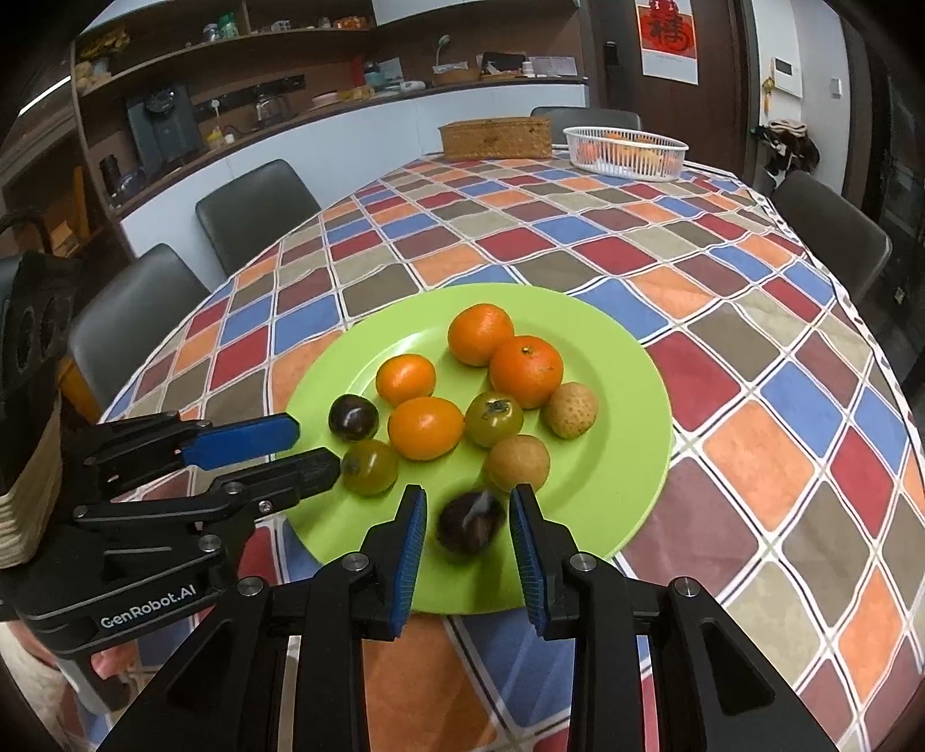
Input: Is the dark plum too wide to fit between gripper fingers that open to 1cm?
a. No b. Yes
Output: b
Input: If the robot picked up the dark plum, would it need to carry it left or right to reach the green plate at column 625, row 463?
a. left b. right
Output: b
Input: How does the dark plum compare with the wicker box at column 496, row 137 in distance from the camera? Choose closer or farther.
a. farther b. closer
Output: b
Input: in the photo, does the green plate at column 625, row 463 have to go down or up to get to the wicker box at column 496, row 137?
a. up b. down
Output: a
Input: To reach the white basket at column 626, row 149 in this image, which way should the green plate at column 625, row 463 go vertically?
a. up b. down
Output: a
